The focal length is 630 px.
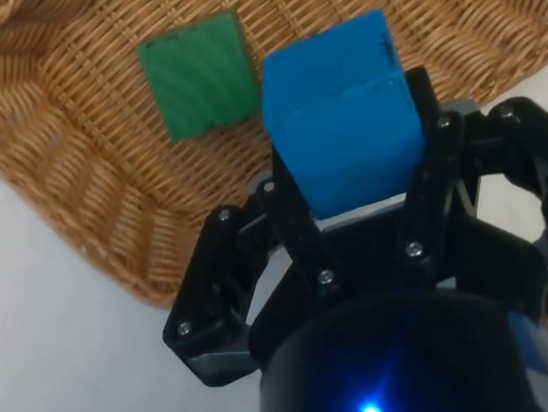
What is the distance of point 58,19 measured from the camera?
335 millimetres

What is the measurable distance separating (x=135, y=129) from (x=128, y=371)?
18.2cm

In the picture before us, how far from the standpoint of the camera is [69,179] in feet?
1.144

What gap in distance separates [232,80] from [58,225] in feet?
0.408

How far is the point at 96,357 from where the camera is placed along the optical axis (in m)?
0.441

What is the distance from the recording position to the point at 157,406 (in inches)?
17.95

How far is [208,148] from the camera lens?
1.216 ft

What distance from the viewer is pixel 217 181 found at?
37.8 cm

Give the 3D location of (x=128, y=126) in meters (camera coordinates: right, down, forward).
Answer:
(-0.085, -0.047, 0.366)

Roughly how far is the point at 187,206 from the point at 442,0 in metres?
0.186

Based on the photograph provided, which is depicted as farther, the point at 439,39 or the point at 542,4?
the point at 439,39

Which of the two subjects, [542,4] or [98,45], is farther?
[98,45]

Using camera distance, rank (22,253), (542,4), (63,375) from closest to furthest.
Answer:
(542,4) < (22,253) < (63,375)

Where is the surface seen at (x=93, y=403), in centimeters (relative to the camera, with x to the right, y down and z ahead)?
(-13.2, 14.4, 45.6)

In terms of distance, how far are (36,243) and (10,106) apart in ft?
0.349

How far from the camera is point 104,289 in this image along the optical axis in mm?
422

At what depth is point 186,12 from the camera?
34.5 centimetres

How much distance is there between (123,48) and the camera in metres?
0.350

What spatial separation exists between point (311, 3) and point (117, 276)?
0.604 feet

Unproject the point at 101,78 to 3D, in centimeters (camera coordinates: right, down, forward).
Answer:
(-9.8, -7.2, 35.6)

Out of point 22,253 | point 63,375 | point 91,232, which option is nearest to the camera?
point 91,232

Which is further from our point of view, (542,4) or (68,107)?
(68,107)

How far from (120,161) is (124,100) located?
3.7cm
